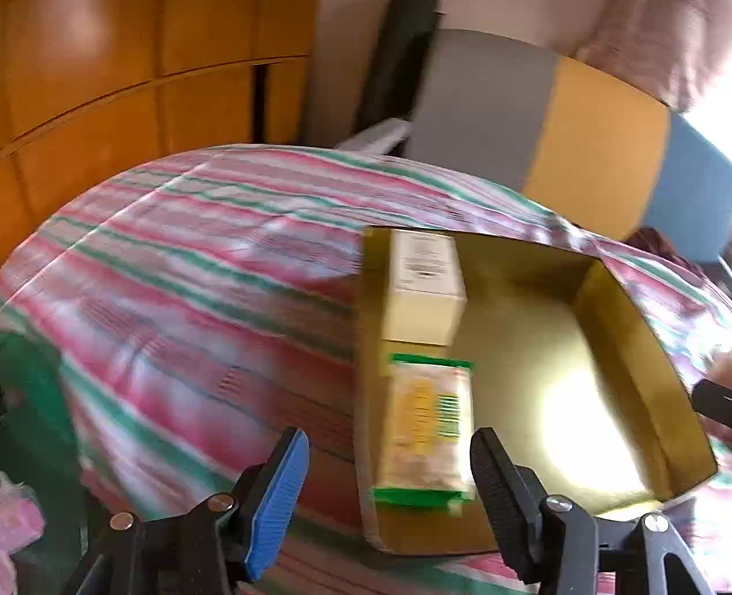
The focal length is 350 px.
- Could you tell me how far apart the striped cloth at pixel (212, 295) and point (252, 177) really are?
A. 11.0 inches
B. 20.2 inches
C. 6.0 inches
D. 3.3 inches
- A
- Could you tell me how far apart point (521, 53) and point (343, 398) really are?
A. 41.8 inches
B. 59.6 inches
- A
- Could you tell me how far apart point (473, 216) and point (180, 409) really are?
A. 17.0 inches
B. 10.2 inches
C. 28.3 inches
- A
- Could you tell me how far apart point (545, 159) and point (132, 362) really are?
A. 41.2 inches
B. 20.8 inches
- A
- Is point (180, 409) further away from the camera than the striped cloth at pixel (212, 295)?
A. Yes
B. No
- B
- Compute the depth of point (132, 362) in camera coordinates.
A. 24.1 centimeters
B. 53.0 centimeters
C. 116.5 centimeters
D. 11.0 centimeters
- A
